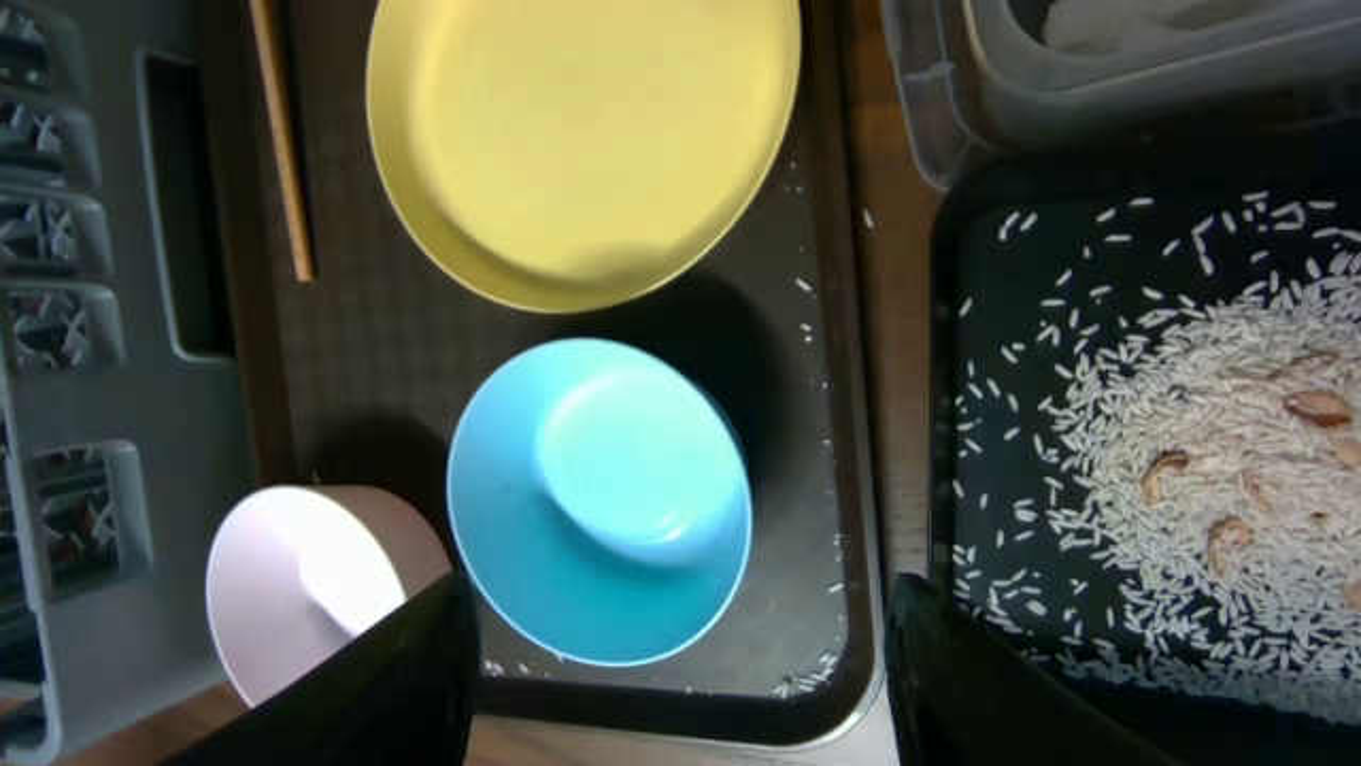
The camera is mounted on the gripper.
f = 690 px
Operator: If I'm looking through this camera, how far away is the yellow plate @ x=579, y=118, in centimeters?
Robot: 27.9 cm
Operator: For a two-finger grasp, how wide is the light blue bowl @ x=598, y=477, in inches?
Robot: 4.7 in
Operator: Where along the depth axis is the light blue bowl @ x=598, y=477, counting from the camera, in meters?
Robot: 0.293 m
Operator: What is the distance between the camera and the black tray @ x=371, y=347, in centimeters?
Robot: 32.9 cm
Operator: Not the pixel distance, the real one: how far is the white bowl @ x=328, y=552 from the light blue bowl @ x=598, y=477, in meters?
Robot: 0.154 m
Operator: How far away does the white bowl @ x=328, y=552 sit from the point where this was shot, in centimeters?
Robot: 34.1 cm
